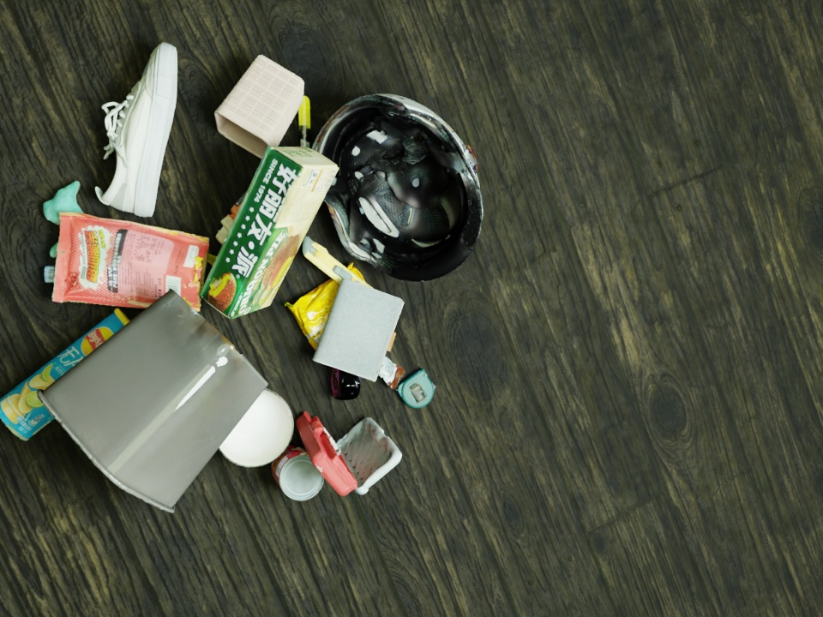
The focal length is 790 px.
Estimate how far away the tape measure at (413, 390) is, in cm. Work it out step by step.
Edges: (405, 376), (425, 406)
True size ≈ 5.7 cm
Apparent size = √((425 - 405)² + (406 - 376)²) = 36 px
Distance = focal length · true size / apparent size = 790 · 5.7 / 36 = 125.1 cm
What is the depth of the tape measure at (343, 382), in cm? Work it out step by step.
Edges: (342, 371), (342, 400)
True size ≈ 4.5 cm
Apparent size = 400 - 371 = 29 px
Distance = focal length · true size / apparent size = 790 · 4.5 / 29 = 122.6 cm
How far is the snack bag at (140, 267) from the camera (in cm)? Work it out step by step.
Edges: (56, 255), (204, 273)
True size ≈ 20.8 cm
Apparent size = √((204 - 56)² + (273 - 255)²) = 149 px
Distance = focal length · true size / apparent size = 790 · 20.8 / 149 = 110.3 cm
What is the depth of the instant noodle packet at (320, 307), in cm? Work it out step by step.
Edges: (295, 321), (364, 278)
True size ≈ 12.4 cm
Apparent size = √((364 - 295)² + (321 - 278)²) = 81 px
Distance = focal length · true size / apparent size = 790 · 12.4 / 81 = 120.9 cm
